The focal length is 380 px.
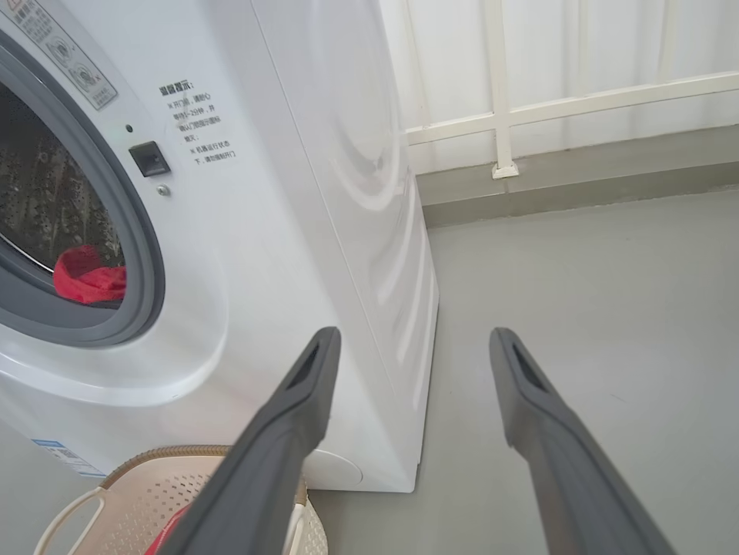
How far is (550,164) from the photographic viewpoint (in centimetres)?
103.3

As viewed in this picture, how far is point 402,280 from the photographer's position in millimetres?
508

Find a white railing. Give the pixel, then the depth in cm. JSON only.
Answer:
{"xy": [495, 84], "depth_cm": 92.0}

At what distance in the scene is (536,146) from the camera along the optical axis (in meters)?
1.103

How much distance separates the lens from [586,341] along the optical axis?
60.7 cm

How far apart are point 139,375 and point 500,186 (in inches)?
35.24

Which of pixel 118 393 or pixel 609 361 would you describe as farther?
pixel 609 361

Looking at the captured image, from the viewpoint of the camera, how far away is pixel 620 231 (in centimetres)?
81.2

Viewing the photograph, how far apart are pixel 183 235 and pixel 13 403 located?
17.79 inches

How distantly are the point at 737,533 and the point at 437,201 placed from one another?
852 millimetres

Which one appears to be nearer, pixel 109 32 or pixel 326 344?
pixel 326 344

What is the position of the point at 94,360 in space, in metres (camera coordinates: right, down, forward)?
(-0.315, 0.095, 0.456)

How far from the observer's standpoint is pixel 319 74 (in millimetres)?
313

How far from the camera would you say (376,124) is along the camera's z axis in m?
0.456

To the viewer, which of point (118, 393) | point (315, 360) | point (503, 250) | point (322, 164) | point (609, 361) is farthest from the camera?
point (503, 250)

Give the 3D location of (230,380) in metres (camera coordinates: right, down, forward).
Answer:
(-0.137, 0.102, 0.387)

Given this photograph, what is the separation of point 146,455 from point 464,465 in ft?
1.347

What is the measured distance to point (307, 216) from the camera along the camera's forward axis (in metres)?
0.277
